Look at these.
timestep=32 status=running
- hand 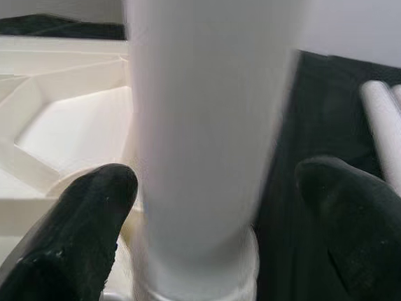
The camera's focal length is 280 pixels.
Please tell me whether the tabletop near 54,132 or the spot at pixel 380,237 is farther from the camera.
The tabletop near 54,132

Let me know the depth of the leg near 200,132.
~6cm

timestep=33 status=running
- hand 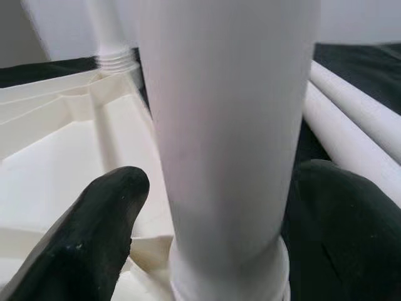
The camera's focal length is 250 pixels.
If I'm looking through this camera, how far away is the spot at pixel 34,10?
~44cm

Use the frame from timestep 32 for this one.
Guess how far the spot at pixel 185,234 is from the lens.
~8cm

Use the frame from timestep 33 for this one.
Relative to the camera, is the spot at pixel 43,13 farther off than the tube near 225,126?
Yep

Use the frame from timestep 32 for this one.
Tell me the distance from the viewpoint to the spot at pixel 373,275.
~6cm

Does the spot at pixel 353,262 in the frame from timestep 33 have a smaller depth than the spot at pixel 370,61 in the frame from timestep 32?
Yep

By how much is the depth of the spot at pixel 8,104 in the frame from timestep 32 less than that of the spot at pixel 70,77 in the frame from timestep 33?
7cm

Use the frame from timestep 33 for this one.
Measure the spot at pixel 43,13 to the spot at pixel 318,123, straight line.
~49cm

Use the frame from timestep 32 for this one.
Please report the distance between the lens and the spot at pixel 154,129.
~7cm

